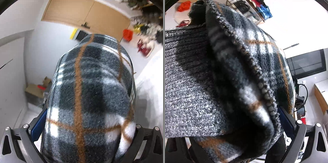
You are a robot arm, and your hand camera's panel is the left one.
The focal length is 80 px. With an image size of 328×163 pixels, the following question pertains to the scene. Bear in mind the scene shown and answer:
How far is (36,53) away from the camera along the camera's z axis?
200.6 cm

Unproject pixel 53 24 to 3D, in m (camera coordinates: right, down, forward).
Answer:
(-0.729, -1.507, 1.506)

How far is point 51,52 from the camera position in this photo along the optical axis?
6.524 feet

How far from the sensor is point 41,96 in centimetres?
255.2

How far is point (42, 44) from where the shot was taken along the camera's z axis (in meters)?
1.843

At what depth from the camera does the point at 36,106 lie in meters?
2.932

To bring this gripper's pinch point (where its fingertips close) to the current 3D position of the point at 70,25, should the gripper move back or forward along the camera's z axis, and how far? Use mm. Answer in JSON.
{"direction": "forward", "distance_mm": 1397}

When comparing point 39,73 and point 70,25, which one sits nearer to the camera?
point 70,25

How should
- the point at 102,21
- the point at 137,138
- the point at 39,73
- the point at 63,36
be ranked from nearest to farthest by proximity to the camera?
the point at 137,138
the point at 102,21
the point at 63,36
the point at 39,73

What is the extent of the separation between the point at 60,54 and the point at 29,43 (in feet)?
3.799

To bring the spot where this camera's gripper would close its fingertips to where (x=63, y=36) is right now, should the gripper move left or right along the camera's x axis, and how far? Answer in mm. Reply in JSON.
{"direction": "left", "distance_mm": 472}

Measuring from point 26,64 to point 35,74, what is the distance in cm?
53.6

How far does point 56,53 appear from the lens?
2008mm

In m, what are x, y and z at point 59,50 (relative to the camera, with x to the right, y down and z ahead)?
(-0.615, -0.864, 1.953)

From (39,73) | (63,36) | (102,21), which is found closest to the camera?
(102,21)

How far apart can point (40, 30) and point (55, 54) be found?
0.908m

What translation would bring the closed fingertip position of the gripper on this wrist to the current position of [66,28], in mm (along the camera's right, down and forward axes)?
(-375, -1391, 1450)

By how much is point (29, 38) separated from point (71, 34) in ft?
4.785

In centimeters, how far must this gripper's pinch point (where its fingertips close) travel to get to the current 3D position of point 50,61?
235.0

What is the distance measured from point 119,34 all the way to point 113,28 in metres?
0.207

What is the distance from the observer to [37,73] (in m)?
2.447

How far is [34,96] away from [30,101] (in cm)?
60.4

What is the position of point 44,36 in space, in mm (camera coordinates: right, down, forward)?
(-1018, -1287, 1701)

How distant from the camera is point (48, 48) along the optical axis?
6.281 ft

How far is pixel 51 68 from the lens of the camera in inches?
91.10

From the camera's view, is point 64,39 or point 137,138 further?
point 64,39
